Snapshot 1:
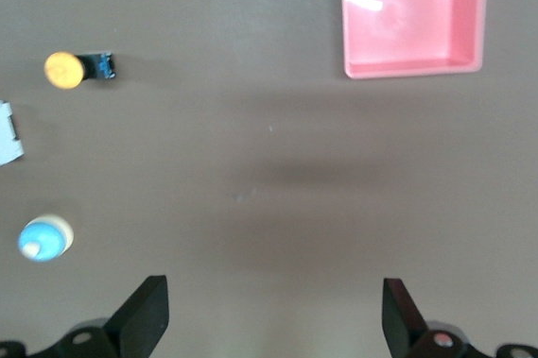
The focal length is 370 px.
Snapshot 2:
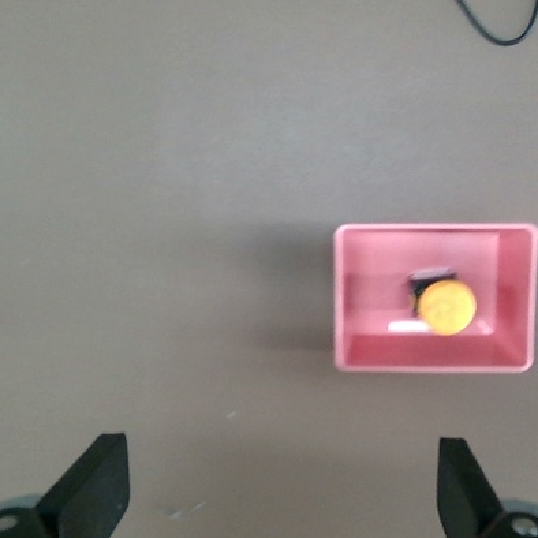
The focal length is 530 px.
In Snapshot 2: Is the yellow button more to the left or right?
right
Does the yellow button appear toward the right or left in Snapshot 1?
left
